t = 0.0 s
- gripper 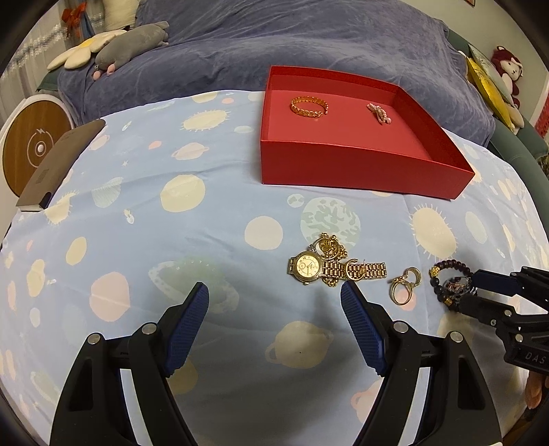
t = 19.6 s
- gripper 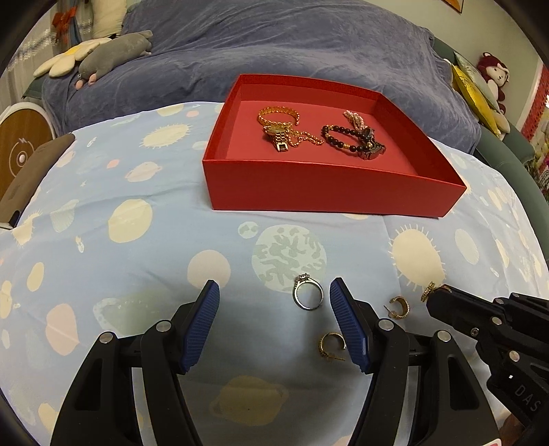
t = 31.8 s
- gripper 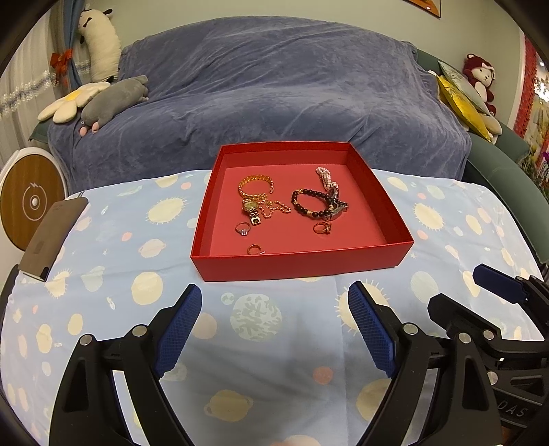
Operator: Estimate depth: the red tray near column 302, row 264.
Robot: About 21.2 cm
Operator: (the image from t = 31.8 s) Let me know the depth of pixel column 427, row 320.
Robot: About 19.0 cm
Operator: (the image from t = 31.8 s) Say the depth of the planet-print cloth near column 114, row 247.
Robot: About 25.4 cm
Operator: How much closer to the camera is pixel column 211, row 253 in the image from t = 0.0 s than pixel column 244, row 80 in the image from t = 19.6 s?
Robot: 11.1 cm
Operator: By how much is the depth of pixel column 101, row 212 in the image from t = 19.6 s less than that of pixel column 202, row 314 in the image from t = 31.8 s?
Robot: 5.1 cm
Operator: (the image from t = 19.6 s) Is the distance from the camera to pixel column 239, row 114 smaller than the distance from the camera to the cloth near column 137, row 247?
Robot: Nope
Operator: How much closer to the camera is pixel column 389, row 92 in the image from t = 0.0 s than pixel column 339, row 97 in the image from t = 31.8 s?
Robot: 47.4 cm
